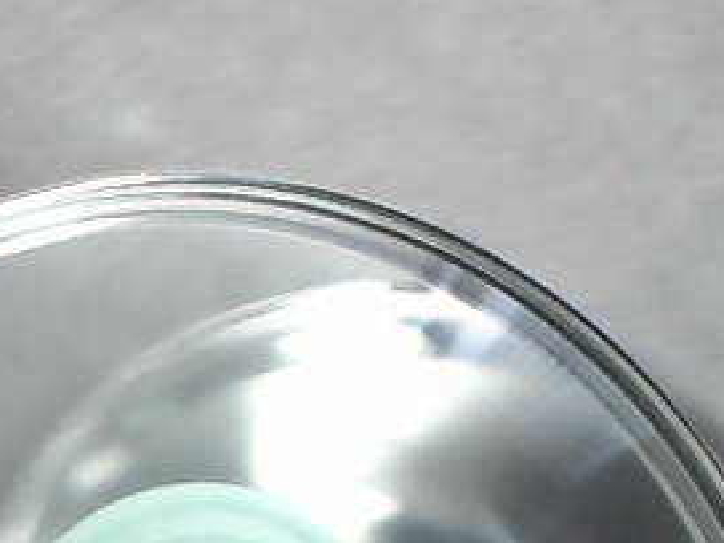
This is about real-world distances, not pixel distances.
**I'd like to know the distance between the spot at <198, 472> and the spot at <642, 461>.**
2.5 inches

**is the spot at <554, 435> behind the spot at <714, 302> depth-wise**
no

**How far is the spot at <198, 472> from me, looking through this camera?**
7.3 inches

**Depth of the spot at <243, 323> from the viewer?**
7.2 inches

